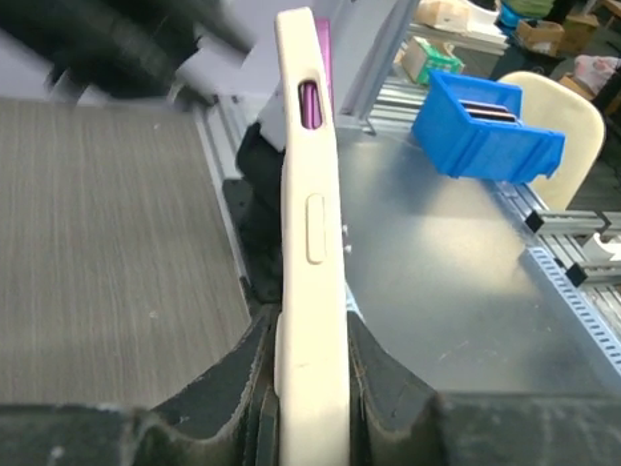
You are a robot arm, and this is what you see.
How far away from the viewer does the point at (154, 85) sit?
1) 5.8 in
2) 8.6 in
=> 1) 5.8 in
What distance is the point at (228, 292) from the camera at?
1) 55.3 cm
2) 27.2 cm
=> 1) 55.3 cm
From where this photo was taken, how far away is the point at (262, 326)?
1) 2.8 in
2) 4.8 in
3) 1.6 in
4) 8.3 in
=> 2) 4.8 in
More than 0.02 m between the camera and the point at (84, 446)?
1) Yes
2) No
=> 1) Yes
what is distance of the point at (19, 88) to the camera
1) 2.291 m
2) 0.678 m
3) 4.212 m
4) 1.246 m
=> 2) 0.678 m
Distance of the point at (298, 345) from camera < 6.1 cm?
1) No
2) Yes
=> 1) No
